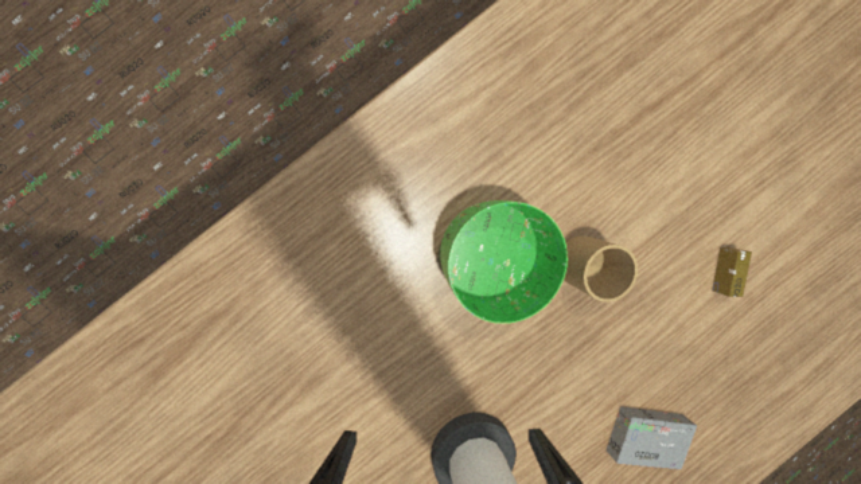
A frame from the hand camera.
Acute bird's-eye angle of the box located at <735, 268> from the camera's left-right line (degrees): 87
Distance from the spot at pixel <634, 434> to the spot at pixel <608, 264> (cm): 19.9
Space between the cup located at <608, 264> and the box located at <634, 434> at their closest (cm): 15.8
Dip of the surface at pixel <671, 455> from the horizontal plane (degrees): 0
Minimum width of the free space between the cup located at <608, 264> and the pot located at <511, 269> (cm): 2.2
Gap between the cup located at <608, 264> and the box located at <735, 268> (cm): 13.9
